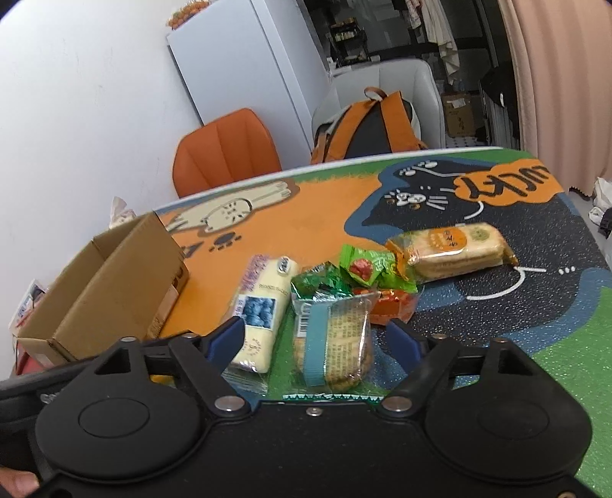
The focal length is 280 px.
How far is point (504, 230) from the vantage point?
22.8 cm

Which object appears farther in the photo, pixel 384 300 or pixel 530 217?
pixel 530 217

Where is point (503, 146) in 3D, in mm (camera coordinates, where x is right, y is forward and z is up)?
(1124, 1330, 626)

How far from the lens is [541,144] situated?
1059 mm

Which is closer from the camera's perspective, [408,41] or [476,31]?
[476,31]

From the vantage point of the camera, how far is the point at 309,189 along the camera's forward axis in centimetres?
45.2

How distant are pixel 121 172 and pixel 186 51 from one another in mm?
637

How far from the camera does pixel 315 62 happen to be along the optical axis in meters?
1.185

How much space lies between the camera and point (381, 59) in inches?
98.41

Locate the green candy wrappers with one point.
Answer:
(359,268)

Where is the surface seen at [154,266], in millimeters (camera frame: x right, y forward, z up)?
(-175, 282, -15)

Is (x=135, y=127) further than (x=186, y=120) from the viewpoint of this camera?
No

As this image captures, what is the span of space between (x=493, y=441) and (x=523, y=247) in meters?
0.227

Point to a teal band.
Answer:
(316,344)

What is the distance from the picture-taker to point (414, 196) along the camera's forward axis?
1.083 ft

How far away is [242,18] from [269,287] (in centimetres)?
117.2

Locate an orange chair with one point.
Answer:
(225, 149)

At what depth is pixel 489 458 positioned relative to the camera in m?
0.034

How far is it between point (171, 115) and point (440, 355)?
1.378 m

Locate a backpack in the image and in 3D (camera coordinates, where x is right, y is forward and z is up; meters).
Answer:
[375, 126], at (0.168, 0.711, 0.340)

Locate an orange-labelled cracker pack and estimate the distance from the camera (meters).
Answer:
(454, 249), 0.196 meters

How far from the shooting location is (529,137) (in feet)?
3.511
